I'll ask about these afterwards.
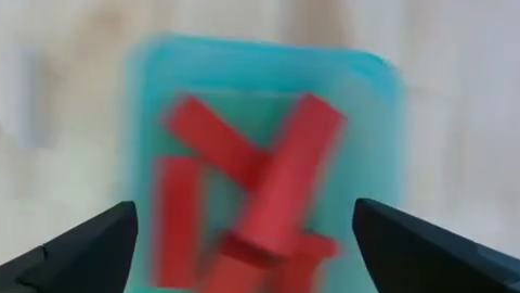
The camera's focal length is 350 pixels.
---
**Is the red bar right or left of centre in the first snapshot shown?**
left

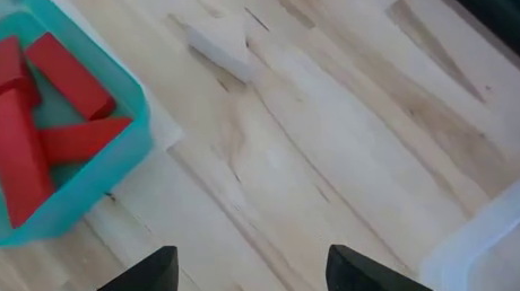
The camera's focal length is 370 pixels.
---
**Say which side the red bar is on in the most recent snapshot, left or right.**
left

